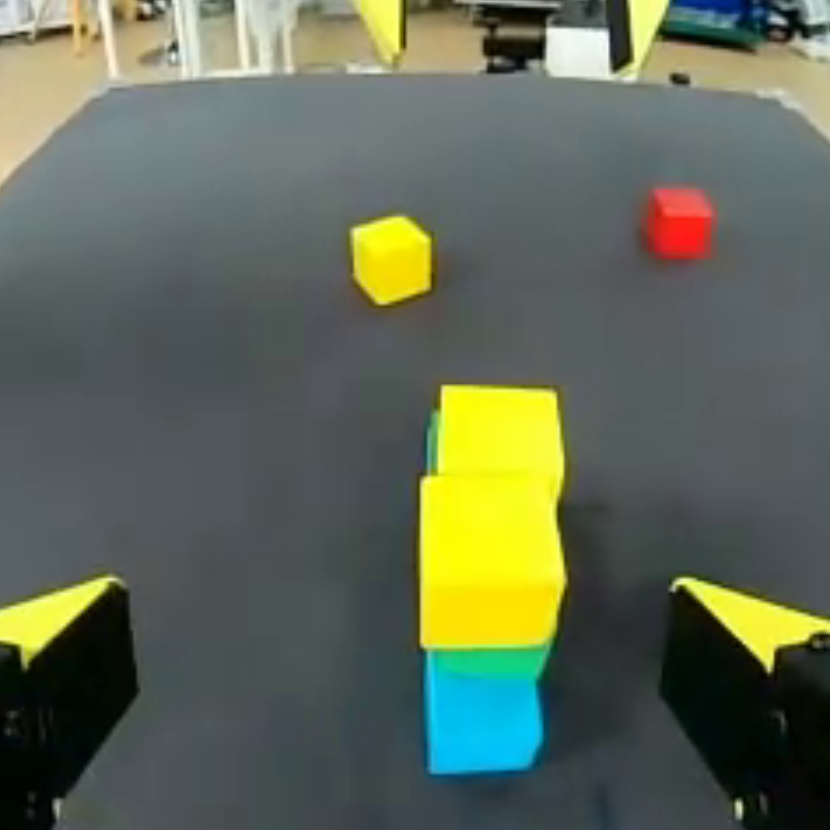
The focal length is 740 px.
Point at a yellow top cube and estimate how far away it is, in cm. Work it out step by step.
Pixel: (499, 429)
Opposite edges: (435, 437), (561, 445)
Span in the image = sqrt((561 - 435)**2 + (445 - 437)**2) = 126 px
True span ~ 3.1 cm
Depth = focal length * true span / span in the image = 740 * 3.1 / 126 = 18.2 cm
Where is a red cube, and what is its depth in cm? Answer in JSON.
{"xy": [677, 218], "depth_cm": 40.1}
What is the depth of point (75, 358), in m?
0.335
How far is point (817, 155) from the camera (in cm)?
54.5
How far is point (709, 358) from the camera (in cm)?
34.1
